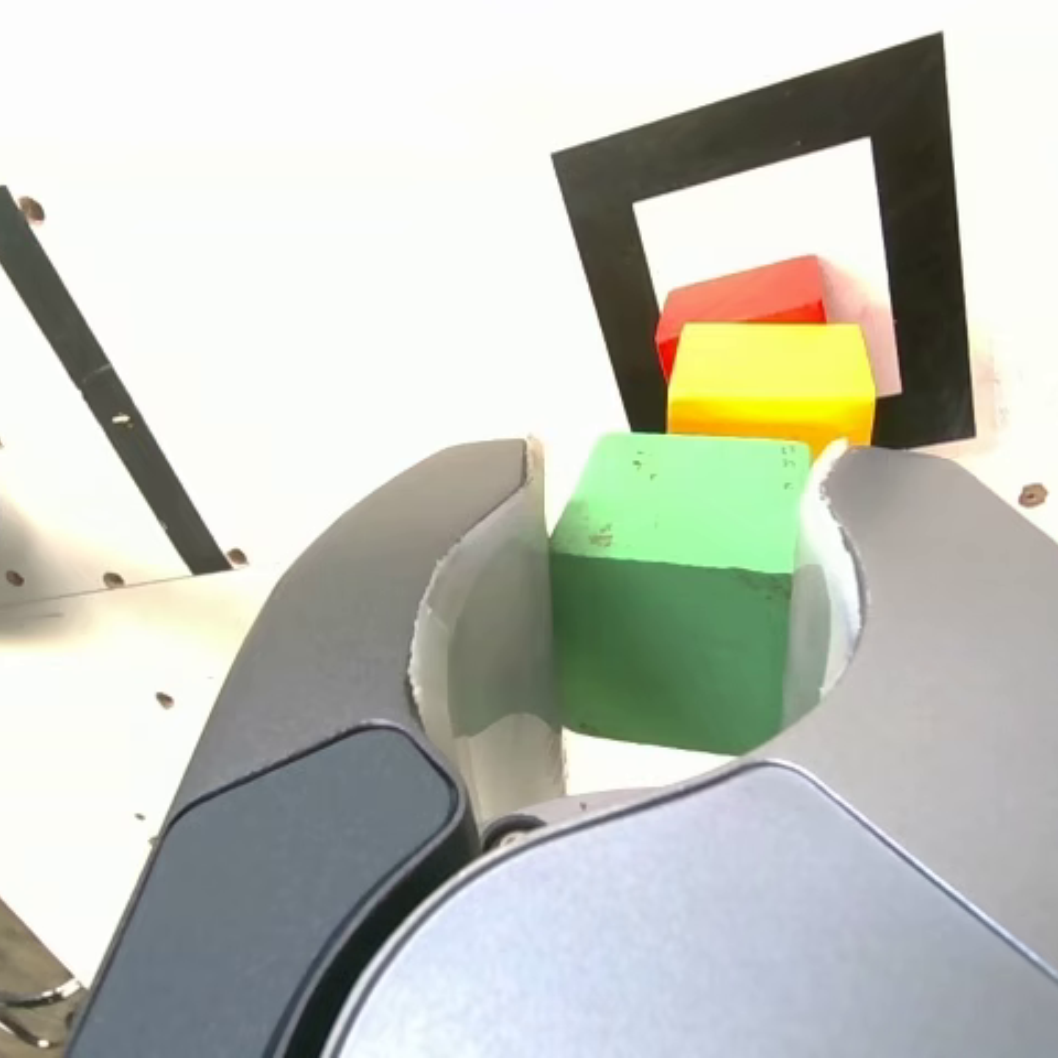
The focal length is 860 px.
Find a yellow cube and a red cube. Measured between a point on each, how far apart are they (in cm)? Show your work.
Yellow cube: at (746, 380), depth ≈ 17.6 cm
Red cube: at (781, 292), depth ≈ 21.5 cm
Offset in the image plane ≈ 3.4 cm
Depth offset = 21.5 − 17.6 = 3.9 cm
Distance = √(offset in the image plane² + depth offset²) = √(3.4² + 3.9²) = 5.2 cm
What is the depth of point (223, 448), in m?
0.307
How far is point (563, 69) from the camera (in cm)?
21.9
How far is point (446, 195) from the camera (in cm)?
24.2
